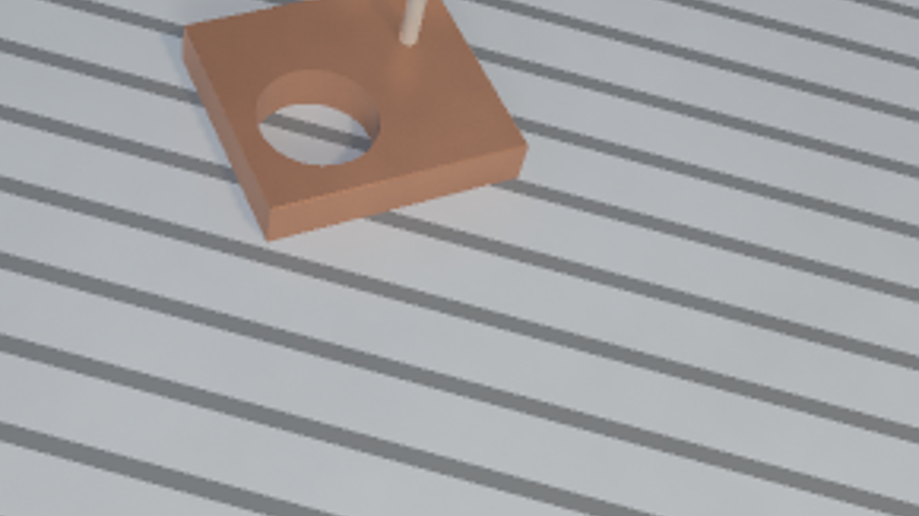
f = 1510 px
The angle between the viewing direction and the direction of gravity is 38 deg.
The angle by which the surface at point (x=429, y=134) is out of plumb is 90 deg.
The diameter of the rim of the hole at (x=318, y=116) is 4.1 centimetres.
